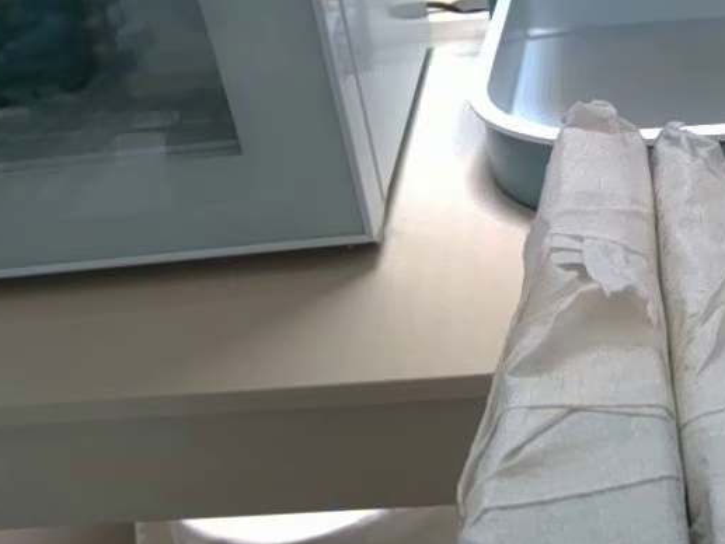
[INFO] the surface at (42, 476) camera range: 561 mm
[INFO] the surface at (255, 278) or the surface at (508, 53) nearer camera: the surface at (255, 278)
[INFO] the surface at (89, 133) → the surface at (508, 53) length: 317 mm
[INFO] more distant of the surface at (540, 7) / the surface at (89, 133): the surface at (540, 7)
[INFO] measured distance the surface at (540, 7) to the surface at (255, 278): 414 mm
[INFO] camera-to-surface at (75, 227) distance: 587 mm
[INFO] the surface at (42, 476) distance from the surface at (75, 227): 141 mm
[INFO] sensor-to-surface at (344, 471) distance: 517 mm
